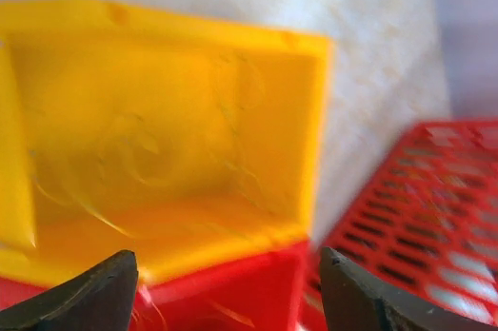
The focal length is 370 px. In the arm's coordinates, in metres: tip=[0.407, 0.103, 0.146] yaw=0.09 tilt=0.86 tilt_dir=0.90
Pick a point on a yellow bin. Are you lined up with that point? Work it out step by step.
Yellow bin: pixel (152, 134)
Spot straight below the gripper: (114, 199)
Gap right in the image: about 0.029 m
Gap up in the image: about 0.040 m
Image right, in the arm's axes = (cos(yaw), sin(yaw)) = (cos(0.09), sin(0.09)) = (0.996, 0.090)
Image up, in the arm's axes = (-sin(yaw), cos(yaw)) = (-0.090, 0.996)
Move = gap right * image right + gap up * image up = 0.029 * (0.996, 0.090) + 0.040 * (-0.090, 0.996) = (0.025, 0.042) m
Target = tip + move = (0.407, 0.103) + (0.025, 0.042) = (0.432, 0.145) m
Distance to move = sqrt(0.025^2 + 0.042^2) = 0.049 m
Lined up (within 0.02 m)? 0.049 >= 0.02, so no
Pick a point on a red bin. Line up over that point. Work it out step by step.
Red bin: pixel (219, 324)
Spot straight below the gripper: (114, 199)
Gap right in the image: about 0.079 m
Gap up in the image: about -0.124 m
Image right, in the arm's axes = (cos(yaw), sin(yaw)) = (cos(0.09), sin(0.09)) = (0.996, 0.090)
Image up, in the arm's axes = (-sin(yaw), cos(yaw)) = (-0.090, 0.996)
Move = gap right * image right + gap up * image up = 0.079 * (0.996, 0.090) + (-0.124) * (-0.090, 0.996) = (0.090, -0.116) m
Target = tip + move = (0.407, 0.103) + (0.090, -0.116) = (0.497, -0.013) m
Distance to move = sqrt(0.090^2 + (-0.116)^2) = 0.147 m
Already lined up (within 0.02 m)? 0.147 >= 0.02, so no
